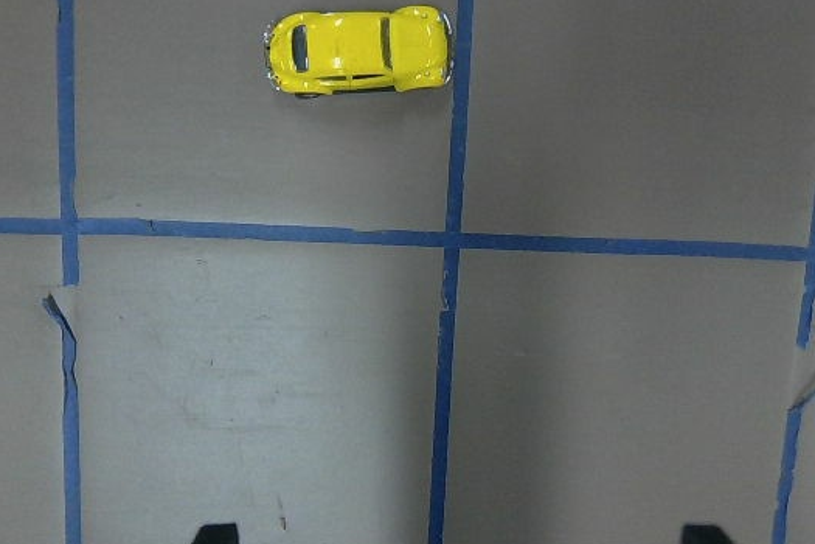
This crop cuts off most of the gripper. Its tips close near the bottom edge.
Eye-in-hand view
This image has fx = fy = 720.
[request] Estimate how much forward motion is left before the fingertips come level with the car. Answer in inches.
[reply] 10.7 inches
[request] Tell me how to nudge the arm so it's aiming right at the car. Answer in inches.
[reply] left 2.3 inches and up 6.4 inches
